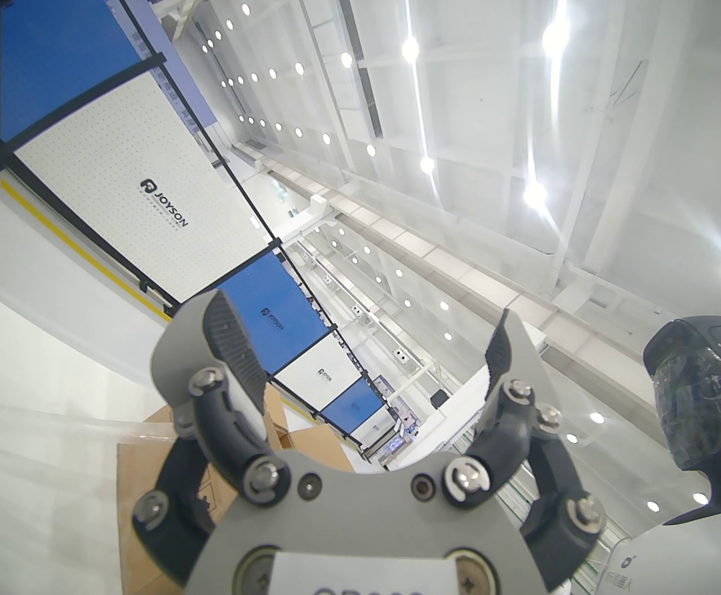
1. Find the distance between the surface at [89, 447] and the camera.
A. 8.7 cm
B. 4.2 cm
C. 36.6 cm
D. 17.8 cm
C.
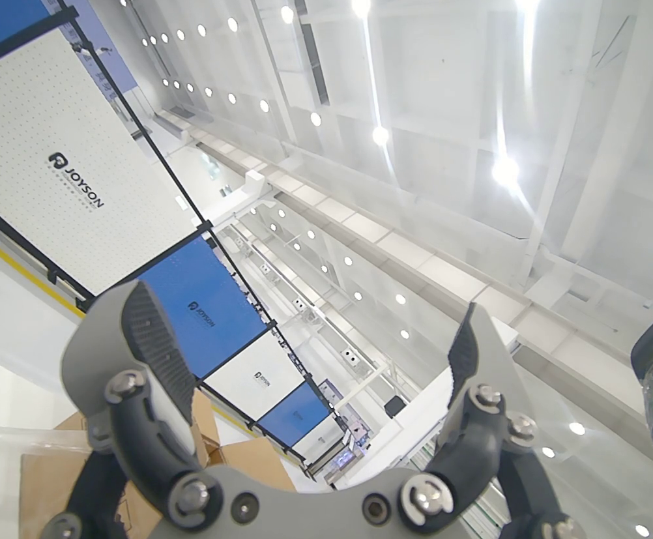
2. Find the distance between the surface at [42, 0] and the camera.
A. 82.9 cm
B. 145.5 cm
B.
